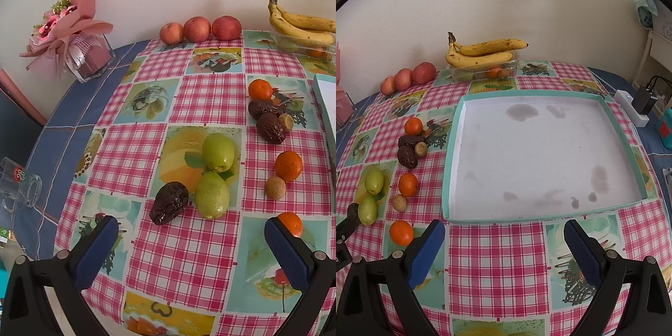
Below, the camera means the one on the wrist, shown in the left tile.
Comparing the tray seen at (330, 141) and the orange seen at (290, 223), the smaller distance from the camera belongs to the orange.
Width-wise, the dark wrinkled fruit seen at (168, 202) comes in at 3.6cm.
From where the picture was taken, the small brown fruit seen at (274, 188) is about 17.9cm away.
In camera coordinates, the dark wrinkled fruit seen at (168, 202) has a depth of 19.5cm.
